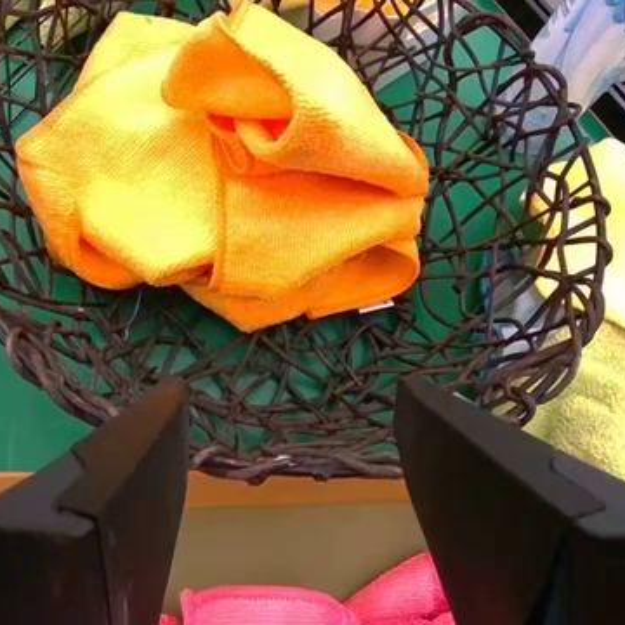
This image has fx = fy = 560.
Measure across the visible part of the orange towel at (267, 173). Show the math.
Physical size ≈ 20.2 cm
Edge pixels: (57, 108), (421, 221)
Size in the image = √((421 - 57)² + (221 - 108)²) = 381 px
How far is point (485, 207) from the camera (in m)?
0.35
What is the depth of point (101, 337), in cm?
30.0
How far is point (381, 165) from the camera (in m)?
0.27
